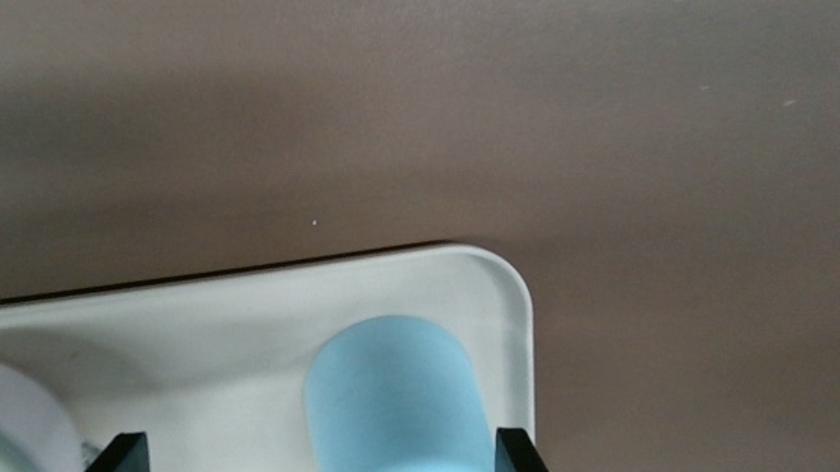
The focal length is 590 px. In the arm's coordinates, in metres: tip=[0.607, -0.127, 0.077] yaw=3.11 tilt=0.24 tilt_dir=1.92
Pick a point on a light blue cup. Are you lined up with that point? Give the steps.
Light blue cup: pixel (395, 413)
Where the gripper would land: (318, 311)
Offset right in the image ≈ 0.023 m
Offset up in the image ≈ -0.013 m
Image right, in the arm's axes = (cos(yaw), sin(yaw)) = (cos(3.11), sin(3.11)) = (-1.000, 0.032)
Image up, in the arm's axes = (-sin(yaw), cos(yaw)) = (-0.032, -1.000)
Move = offset right × image right + offset up × image up = 0.023 × (-1.000, 0.032) + (-0.013) × (-0.032, -1.000) = (-0.023, 0.014) m
Target = tip + move = (0.607, -0.127) + (-0.023, 0.014) = (0.584, -0.113) m
Length of the move = √((-0.023)² + 0.014²) = 0.027 m
Lined up (within 0.02 m)? 0.027 ≥ 0.02, so no
